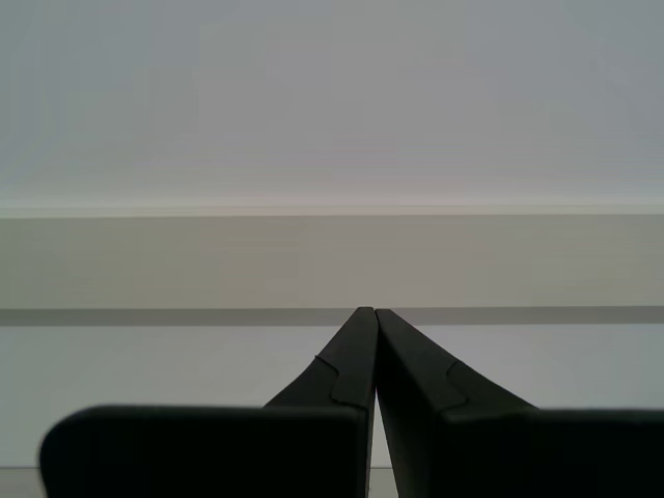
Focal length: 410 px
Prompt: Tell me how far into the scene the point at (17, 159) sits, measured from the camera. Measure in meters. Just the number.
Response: 0.334

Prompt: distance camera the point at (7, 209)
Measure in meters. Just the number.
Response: 0.349

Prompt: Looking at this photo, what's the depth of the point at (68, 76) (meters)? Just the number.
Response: 0.310

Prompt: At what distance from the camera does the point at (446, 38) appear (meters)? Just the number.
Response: 0.298

